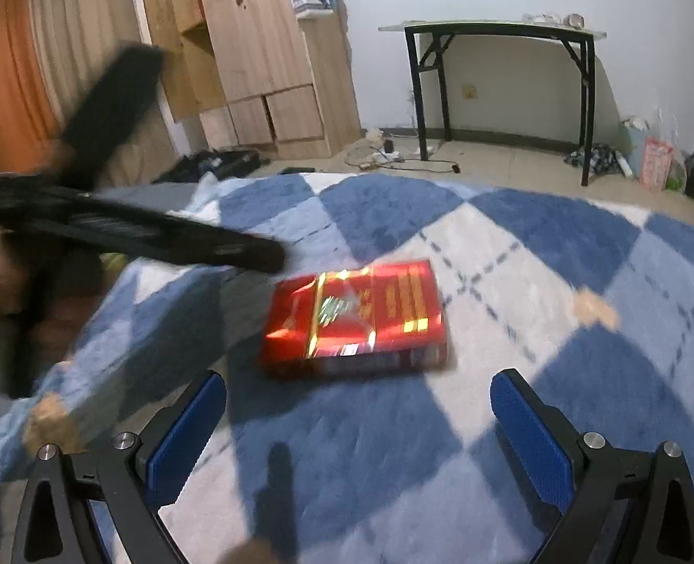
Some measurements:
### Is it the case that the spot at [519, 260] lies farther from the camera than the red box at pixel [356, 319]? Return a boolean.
True

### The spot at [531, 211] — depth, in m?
Roughly 0.245 m from the viewpoint.

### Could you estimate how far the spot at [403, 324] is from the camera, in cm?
I'd say 17.1 cm.

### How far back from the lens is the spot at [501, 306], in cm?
I'd say 19.1 cm.

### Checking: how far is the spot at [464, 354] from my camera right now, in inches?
Close to 6.9 in.

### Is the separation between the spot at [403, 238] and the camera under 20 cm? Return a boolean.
False

